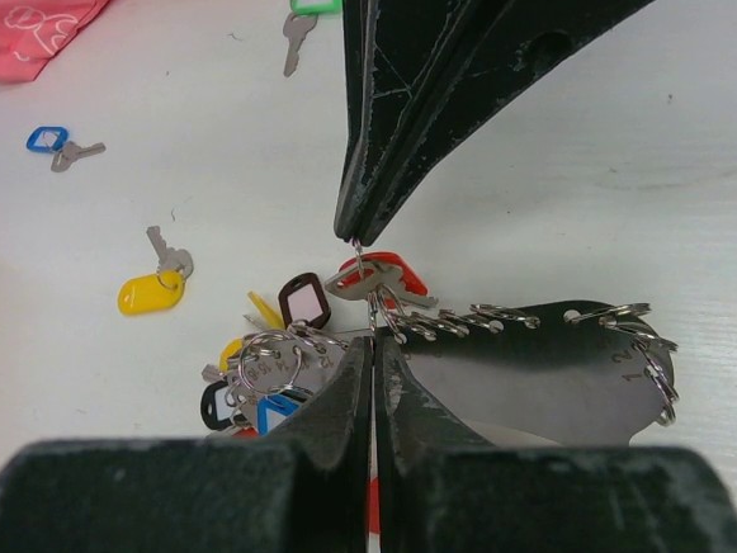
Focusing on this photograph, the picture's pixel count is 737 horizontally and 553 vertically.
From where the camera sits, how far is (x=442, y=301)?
0.21 meters

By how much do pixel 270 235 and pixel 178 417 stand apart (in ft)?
0.34

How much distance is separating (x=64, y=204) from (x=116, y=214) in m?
0.06

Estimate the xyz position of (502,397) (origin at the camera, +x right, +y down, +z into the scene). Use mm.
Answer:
(39, 35, 141)

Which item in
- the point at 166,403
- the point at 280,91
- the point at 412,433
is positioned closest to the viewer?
the point at 412,433

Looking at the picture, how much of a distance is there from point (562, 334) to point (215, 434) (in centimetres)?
16.8

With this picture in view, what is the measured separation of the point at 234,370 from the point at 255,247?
0.318 ft

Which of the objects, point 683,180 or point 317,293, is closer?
point 683,180

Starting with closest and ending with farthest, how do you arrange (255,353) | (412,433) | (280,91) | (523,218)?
(412,433) < (255,353) < (523,218) < (280,91)

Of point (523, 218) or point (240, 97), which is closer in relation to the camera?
point (523, 218)

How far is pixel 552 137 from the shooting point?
8.60 inches

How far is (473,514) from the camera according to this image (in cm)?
3.0

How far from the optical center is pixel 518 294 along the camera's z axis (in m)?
0.20

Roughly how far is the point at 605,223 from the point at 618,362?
86mm

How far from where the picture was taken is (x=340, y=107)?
278mm

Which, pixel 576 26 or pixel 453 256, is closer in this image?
pixel 576 26

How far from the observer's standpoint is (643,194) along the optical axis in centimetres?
19.4

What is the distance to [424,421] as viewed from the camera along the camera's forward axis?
8.4cm

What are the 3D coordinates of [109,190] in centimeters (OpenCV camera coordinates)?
(-17.4, -5.8, 33.6)

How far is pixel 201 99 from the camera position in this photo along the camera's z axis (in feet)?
1.09

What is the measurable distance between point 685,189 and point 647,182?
0.01m

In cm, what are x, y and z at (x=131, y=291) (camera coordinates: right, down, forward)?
(-13.6, 0.8, 28.6)

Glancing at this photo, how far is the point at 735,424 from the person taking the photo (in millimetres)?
155
